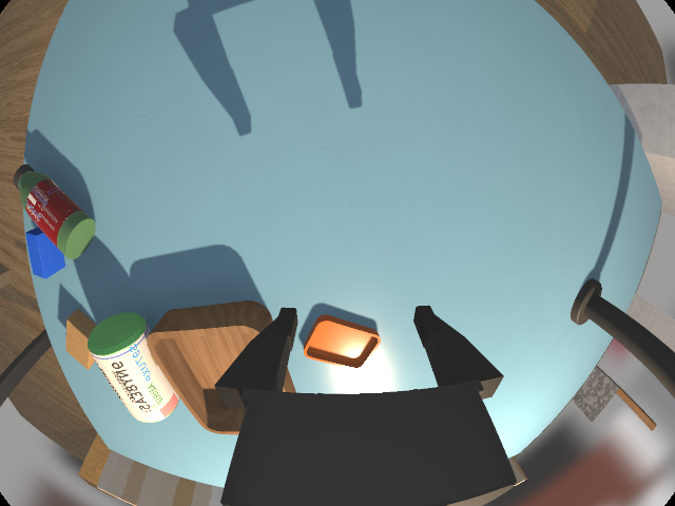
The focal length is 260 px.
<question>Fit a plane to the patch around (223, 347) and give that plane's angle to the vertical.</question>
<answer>90°</answer>
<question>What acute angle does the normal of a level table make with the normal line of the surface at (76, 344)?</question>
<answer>0°</answer>
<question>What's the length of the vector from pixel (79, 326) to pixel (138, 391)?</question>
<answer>127 millimetres</answer>
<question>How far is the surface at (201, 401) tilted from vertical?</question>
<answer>1°</answer>
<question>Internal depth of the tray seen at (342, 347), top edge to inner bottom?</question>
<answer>8 millimetres</answer>
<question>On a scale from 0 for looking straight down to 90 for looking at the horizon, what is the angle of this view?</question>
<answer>21°</answer>
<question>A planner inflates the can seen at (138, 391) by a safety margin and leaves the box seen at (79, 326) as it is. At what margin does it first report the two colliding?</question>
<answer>34 millimetres</answer>
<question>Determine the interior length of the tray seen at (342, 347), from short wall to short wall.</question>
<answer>65 millimetres</answer>
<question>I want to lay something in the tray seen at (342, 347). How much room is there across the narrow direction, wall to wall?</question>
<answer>46 millimetres</answer>
